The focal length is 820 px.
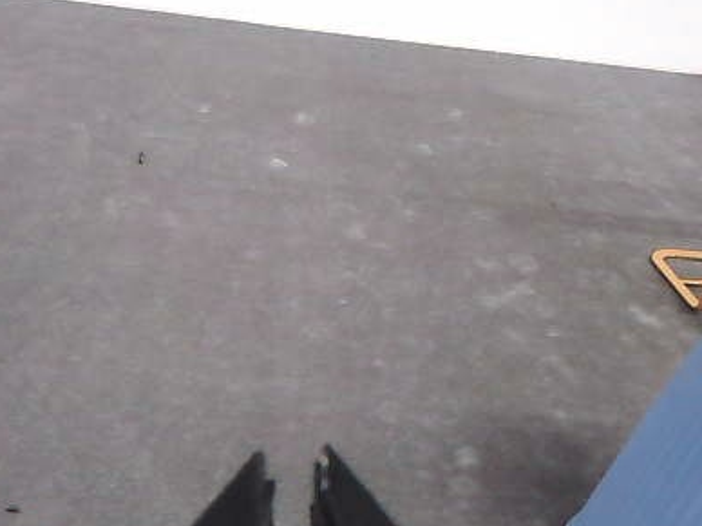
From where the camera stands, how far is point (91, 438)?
0.27 m

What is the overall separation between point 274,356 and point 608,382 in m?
0.14

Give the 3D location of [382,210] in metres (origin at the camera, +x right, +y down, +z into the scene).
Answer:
(0.017, -0.028, 0.445)

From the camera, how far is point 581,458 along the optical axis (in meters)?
0.30

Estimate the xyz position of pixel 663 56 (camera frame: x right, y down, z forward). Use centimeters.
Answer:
(27.1, -17.9, 74.5)

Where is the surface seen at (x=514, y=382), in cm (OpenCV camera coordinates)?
(6.6, 4.8, 33.7)

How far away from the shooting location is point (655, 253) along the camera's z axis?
0.45m

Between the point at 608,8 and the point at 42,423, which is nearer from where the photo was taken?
the point at 42,423

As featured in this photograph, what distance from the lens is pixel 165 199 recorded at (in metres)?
0.42

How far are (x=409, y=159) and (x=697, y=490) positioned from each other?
0.33 meters

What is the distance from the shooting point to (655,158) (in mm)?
576

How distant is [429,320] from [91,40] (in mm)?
385

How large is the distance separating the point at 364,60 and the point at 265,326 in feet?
1.25

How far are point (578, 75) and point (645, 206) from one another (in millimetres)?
243

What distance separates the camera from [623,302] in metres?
0.40

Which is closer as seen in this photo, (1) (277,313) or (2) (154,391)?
(2) (154,391)

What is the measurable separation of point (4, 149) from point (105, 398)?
21.1 centimetres

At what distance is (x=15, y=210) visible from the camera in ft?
1.26

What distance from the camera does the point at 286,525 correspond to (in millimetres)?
253

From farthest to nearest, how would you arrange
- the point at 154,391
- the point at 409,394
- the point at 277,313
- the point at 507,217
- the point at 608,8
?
the point at 608,8 → the point at 507,217 → the point at 277,313 → the point at 409,394 → the point at 154,391

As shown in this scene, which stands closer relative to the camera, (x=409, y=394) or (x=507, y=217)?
(x=409, y=394)

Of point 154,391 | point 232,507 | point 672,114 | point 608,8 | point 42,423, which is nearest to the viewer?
point 232,507

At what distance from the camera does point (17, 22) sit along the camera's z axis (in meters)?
0.61
